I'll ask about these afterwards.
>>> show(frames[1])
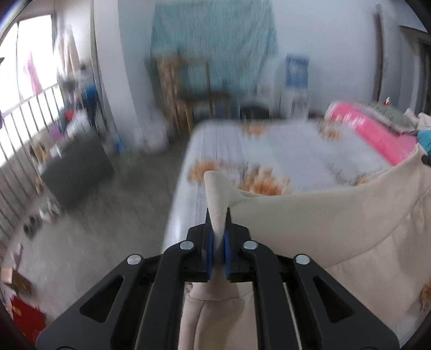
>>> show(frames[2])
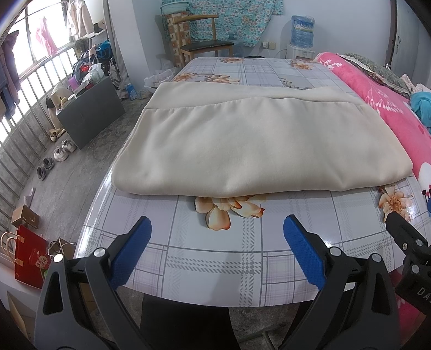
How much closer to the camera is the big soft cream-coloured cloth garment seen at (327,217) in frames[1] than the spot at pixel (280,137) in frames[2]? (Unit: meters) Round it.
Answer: 0.06 metres
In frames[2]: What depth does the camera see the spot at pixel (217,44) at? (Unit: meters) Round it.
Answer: 1.10 metres
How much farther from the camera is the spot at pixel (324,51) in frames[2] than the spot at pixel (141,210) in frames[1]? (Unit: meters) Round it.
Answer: 0.36 metres
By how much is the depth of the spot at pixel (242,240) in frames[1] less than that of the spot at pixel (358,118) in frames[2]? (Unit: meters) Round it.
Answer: 0.13 metres
